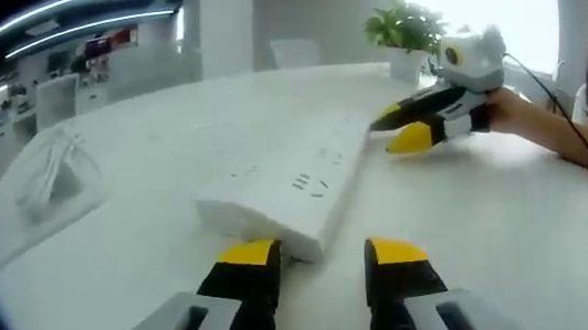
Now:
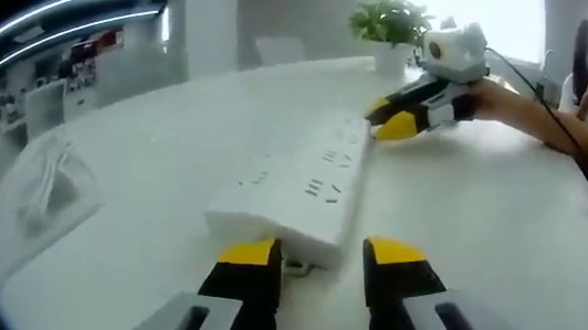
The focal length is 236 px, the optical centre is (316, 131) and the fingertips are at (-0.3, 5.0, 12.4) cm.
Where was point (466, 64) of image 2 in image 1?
[484, 71]
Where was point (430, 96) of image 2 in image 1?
[446, 106]
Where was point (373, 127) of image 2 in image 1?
[378, 131]
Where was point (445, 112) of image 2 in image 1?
[463, 123]
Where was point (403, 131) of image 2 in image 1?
[418, 142]
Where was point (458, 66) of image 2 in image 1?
[475, 73]
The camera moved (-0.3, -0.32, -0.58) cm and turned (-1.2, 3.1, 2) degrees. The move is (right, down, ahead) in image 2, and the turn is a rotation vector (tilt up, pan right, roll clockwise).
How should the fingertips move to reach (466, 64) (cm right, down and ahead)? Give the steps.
Match in image 1: (484, 71)
Lens distortion: too large to triangulate
Estimated depth ≈ 21.7 cm
Right of the camera ≈ 16.9 cm
Down from the camera ≈ -7.5 cm
From the fingertips = (right, down, depth) - fingertips = (16.9, -7.5, 21.7) - (-0.3, 5.0, 12.4) = (17.2, -12.5, 9.3) cm
Between the fingers? no
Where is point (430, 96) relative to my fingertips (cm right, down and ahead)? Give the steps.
Match in image 1: (446, 106)
Lens distortion: too large to triangulate
Estimated depth ≈ 27.2 cm
Right of the camera ≈ 14.5 cm
Down from the camera ≈ -4.4 cm
From the fingertips = (right, down, depth) - fingertips = (14.5, -4.4, 27.2) - (-0.3, 5.0, 12.4) = (14.8, -9.4, 14.8) cm
Between the fingers? no
